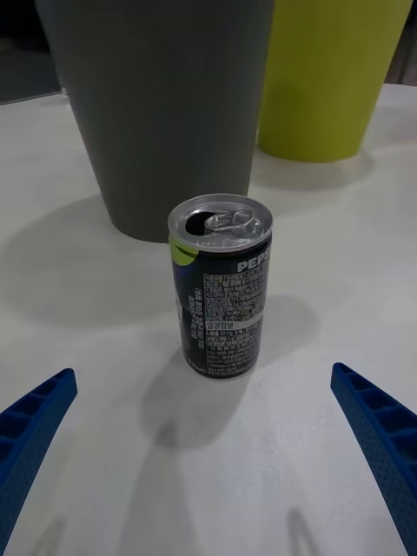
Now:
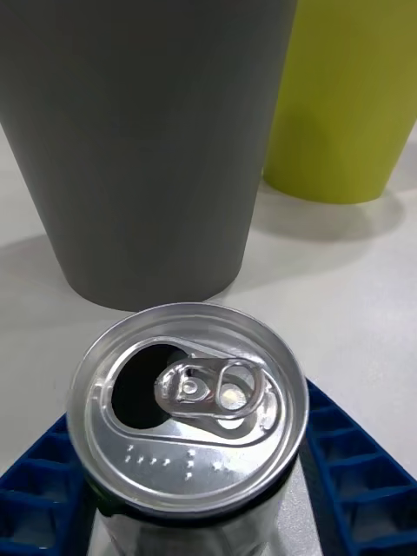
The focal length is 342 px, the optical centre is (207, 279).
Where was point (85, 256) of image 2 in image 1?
[134, 201]
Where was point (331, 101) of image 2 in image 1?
[309, 76]
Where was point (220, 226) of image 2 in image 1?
[228, 173]
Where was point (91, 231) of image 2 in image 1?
[140, 180]
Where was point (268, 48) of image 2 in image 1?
[255, 45]
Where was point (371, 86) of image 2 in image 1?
[339, 62]
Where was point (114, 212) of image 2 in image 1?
[157, 164]
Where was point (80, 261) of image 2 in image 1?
[130, 206]
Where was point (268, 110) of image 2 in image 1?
[257, 87]
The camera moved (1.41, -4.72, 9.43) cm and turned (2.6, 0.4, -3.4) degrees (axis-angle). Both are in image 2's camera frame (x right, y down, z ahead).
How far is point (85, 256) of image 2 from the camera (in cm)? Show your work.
Match in image 1: (134, 201)
Lens distortion: small
Corrected for the turn = (134, 201) rotated by (-2.6, -0.4, 3.4) degrees = (136, 213)
Parallax in x = 136 − 85 = 51 px
Pixels from centre = 136 − 207 = -71 px
Depth = (focal length × move right − pixels from centre × move ahead) / parallax = (342 × 1.41 − (-71) × 9.43) / 51 = (482.22 − (-669.53)) / 51 = 1151.75 / 51 = 22.6 cm
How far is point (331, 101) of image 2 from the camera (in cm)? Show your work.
Match in image 1: (309, 76)
Lens distortion: small
Corrected for the turn = (309, 76) rotated by (-2.6, -0.4, 3.4) degrees = (315, 103)
Parallax in x = 315 − 331 = -16 px
Pixels from centre = 315 − 207 = 108 px
Depth = (focal length × move right − pixels from centre × move ahead) / parallax = (342 × 1.41 − 108 × 9.43) / (-16) = (482.22 − 1018.44) / (-16) = -536.22 / (-16) = 33.5 cm
